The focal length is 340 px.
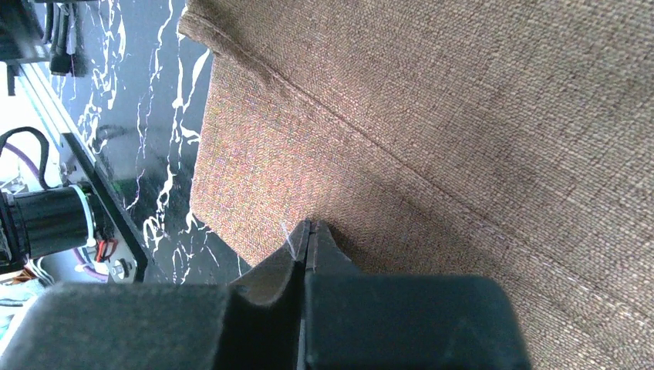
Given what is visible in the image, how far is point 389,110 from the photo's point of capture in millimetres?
116

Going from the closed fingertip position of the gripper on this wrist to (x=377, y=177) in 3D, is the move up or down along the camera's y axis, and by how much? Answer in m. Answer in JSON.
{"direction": "up", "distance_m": 0.022}

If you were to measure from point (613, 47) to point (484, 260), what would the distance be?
0.065 meters

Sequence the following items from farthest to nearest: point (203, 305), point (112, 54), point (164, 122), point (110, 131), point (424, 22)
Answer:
point (110, 131) → point (112, 54) → point (164, 122) → point (424, 22) → point (203, 305)

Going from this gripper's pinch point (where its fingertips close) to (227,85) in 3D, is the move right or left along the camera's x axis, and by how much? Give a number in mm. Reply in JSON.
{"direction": "left", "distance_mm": 41}

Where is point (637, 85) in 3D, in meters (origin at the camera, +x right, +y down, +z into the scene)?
(0.072, -0.024, 0.077)

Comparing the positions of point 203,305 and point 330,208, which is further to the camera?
point 330,208

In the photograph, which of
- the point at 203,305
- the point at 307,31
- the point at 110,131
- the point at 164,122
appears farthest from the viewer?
the point at 110,131

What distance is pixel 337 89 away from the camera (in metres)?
0.127

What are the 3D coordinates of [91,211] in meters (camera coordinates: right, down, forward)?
(-0.230, 0.023, 0.322)

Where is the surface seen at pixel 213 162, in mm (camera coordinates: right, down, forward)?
(-62, -14, 181)

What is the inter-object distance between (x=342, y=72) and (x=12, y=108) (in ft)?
1.981

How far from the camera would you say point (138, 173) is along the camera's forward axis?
27.5 cm

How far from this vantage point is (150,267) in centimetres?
30.2

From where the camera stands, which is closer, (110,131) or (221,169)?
(221,169)

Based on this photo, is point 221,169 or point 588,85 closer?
point 588,85

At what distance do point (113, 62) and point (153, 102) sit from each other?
7.0 centimetres

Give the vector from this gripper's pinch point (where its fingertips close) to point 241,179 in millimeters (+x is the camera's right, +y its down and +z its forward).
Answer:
(-37, -22, 22)

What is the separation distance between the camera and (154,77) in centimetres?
23.1

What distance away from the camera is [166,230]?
0.259 metres

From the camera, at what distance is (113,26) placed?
0.845ft

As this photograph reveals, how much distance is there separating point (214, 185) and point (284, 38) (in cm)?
8.8

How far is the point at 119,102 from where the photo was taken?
0.273m

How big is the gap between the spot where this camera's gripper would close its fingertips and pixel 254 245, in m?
0.041

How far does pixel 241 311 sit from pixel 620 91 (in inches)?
3.83

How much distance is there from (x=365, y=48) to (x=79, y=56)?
1.062ft

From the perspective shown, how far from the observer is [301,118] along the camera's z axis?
0.459 ft
